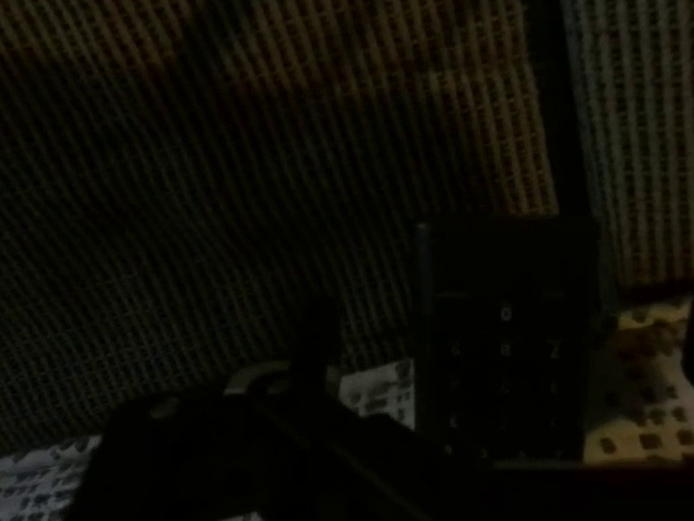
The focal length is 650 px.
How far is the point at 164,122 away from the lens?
0.214m

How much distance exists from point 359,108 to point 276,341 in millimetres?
98

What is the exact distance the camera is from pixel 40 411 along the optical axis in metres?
0.278

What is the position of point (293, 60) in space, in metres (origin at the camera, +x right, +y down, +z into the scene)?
(-0.016, -0.062, 0.200)

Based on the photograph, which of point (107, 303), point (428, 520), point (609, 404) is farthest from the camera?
point (107, 303)

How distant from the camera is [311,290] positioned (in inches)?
9.57

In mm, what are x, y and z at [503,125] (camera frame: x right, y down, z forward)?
(50, -43, 203)

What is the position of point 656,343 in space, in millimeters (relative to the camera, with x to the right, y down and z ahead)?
(95, 26, 192)

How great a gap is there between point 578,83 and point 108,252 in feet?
0.566

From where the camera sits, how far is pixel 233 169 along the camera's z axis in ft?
0.722

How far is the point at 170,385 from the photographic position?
26.4 cm

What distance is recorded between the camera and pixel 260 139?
0.213 metres

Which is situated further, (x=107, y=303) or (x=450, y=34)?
(x=107, y=303)

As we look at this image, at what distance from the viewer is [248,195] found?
0.224 metres

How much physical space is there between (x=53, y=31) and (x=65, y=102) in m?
0.022

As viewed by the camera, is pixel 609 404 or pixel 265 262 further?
pixel 265 262

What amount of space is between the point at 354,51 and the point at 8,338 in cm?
18.1

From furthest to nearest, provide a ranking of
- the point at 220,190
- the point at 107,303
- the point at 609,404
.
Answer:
1. the point at 107,303
2. the point at 220,190
3. the point at 609,404

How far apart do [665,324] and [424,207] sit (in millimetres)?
85

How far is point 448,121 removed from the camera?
0.670 feet

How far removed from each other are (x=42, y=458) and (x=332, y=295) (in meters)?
0.127

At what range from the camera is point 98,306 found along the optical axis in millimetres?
258
